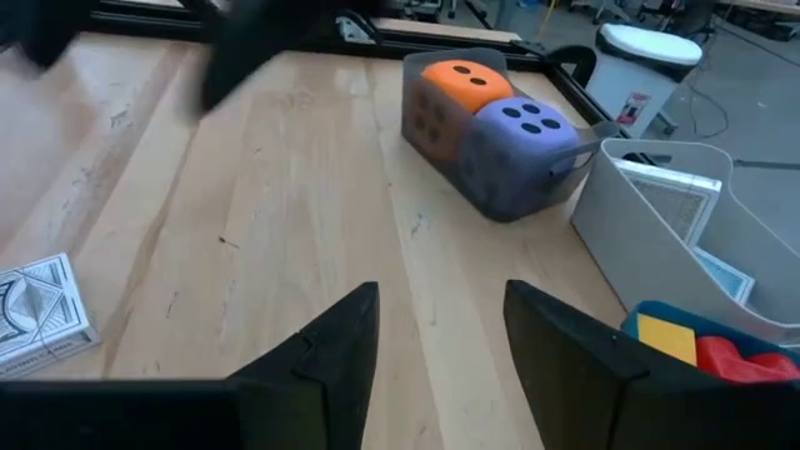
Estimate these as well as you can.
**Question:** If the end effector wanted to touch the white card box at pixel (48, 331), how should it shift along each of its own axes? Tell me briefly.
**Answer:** 207 mm to the left, 76 mm down and 91 mm forward, gripper frame.

